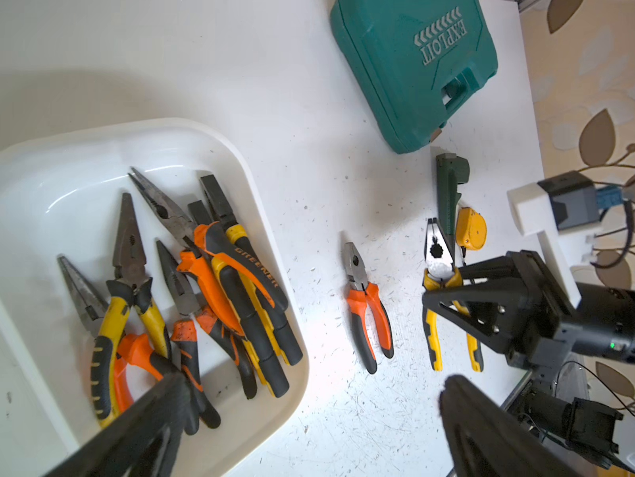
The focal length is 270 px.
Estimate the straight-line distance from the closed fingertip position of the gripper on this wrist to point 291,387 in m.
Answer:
0.16

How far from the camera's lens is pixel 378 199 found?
364 millimetres

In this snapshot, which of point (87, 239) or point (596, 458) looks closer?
point (87, 239)

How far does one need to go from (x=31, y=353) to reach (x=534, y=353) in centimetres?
34.1

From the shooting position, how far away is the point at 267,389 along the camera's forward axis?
25.5 cm

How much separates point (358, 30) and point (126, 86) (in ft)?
0.80

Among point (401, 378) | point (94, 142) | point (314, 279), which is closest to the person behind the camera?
point (94, 142)

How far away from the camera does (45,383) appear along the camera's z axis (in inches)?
5.91

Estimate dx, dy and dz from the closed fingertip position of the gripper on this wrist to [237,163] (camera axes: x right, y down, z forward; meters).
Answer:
(-0.062, -0.105, 0.112)

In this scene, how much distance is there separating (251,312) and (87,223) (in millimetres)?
145

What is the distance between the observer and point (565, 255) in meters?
0.21

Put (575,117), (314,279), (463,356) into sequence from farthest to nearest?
(575,117) → (463,356) → (314,279)

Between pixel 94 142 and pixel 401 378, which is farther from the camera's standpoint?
pixel 401 378

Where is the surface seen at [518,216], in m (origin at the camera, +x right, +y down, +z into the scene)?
(0.153, -0.016, 0.205)

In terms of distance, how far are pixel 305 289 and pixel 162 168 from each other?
7.21 inches

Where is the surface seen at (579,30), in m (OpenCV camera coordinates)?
(0.554, -0.411, 0.564)

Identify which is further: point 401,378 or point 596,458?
point 596,458

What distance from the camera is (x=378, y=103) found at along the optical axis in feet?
1.10

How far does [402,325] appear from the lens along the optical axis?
1.257ft

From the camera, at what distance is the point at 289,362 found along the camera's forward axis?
0.23 m

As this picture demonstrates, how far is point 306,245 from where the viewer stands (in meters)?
0.31

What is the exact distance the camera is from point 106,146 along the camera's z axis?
185mm

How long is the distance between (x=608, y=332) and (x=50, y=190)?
1.425 feet

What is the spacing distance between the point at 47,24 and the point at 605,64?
0.89 m

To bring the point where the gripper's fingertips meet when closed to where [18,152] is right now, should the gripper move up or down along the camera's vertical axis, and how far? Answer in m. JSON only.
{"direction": "up", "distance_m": 0.095}

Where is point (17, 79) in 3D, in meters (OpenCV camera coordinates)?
(-0.220, -0.109, 0.191)

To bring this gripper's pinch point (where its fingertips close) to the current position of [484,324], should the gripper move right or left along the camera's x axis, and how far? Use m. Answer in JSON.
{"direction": "right", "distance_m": 0.153}
